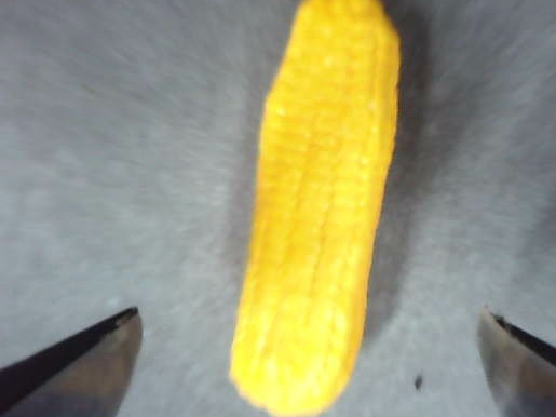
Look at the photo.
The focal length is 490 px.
Is the yellow corn at (330,104) less than 14 cm from the gripper's fingertips?
yes
